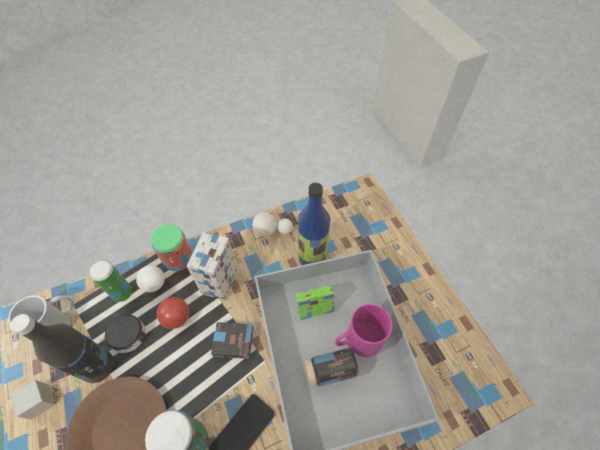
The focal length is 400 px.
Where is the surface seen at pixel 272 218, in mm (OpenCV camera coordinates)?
(-74, -17, 1073)

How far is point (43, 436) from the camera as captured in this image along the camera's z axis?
0.842m

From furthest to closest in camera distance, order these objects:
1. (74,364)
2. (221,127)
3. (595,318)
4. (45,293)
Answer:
(221,127)
(595,318)
(45,293)
(74,364)

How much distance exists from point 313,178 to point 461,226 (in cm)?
90.7

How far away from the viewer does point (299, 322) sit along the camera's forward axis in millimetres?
971

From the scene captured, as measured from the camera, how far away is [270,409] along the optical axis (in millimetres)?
860

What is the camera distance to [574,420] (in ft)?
5.583

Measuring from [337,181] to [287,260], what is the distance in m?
1.426

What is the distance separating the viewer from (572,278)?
6.767 feet

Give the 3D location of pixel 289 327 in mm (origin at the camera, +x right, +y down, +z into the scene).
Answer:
(-27, 250, 965)

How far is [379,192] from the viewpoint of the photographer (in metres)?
1.192

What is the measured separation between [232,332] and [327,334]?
226 mm

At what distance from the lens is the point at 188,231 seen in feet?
7.308

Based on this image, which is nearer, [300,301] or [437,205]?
[300,301]

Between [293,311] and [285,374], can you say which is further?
[293,311]

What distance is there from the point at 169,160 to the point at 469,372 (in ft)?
7.045

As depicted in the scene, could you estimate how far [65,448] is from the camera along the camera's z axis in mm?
808
